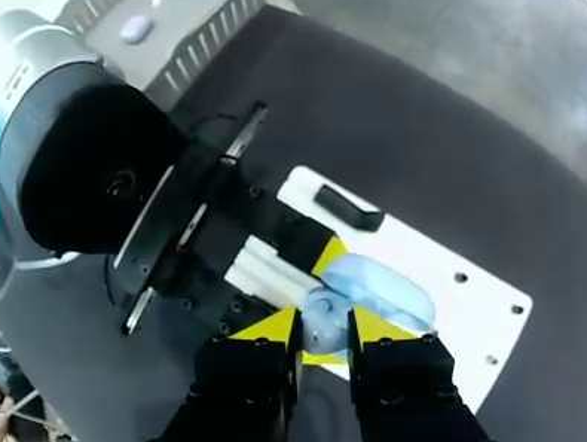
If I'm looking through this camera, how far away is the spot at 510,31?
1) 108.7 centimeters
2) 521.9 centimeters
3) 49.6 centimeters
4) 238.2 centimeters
1
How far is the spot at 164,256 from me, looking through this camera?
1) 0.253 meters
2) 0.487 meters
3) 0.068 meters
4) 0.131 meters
4
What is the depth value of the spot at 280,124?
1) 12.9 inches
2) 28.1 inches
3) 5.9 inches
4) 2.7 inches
1
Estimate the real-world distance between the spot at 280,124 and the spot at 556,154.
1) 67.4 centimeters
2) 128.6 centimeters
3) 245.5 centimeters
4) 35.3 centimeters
2
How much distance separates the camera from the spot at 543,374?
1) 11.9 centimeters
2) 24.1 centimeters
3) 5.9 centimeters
2
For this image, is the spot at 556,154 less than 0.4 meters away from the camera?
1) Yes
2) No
2
